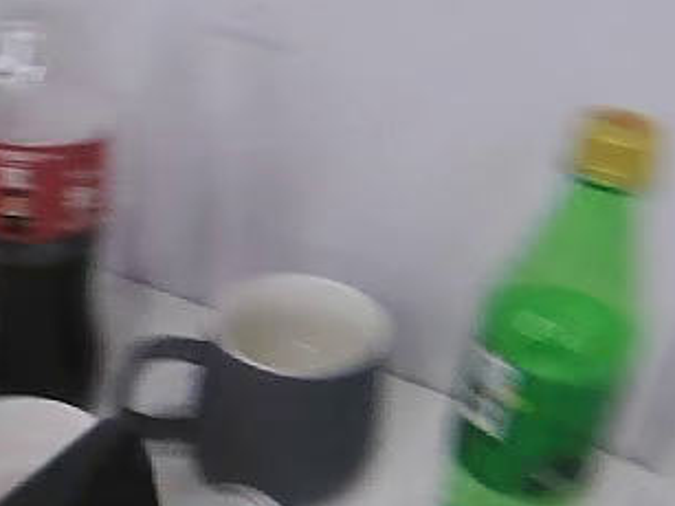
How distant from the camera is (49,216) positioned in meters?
0.458

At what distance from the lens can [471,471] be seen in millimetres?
397

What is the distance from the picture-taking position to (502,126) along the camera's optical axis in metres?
0.495

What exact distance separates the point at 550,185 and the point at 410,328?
0.389 ft

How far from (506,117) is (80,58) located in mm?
184

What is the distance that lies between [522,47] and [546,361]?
0.177 m

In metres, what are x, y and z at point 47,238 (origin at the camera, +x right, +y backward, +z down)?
(-0.118, -0.463, -0.006)

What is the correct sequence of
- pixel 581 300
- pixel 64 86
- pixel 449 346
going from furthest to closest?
1. pixel 449 346
2. pixel 64 86
3. pixel 581 300

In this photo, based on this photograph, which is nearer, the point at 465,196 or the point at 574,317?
the point at 574,317

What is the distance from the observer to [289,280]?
20.37 inches

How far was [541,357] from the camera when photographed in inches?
13.83

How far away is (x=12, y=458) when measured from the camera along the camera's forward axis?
1.358 feet

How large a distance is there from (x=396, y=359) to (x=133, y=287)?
6.13 inches

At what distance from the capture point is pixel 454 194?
0.522m

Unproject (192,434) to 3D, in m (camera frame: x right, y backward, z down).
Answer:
(-0.064, -0.492, 0.081)

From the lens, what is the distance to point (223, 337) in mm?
477

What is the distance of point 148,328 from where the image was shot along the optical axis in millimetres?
595

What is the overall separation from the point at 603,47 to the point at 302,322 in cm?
19.0

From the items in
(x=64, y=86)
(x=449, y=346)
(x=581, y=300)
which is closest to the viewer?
(x=581, y=300)

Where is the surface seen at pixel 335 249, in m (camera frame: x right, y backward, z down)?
(-0.001, -0.567, -0.002)

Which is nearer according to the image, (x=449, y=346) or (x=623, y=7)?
(x=623, y=7)

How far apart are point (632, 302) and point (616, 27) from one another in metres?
0.149

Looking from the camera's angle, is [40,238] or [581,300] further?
[40,238]
